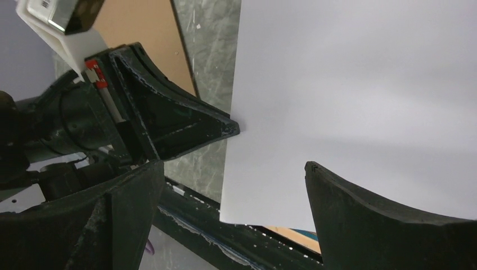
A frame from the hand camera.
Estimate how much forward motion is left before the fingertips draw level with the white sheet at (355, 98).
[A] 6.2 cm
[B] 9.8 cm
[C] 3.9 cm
[B] 9.8 cm

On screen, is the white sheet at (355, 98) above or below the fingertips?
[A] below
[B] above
[B] above

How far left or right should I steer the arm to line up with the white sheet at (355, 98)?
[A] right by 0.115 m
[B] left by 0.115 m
[A] right by 0.115 m

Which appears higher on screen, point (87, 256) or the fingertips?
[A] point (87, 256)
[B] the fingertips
[B] the fingertips

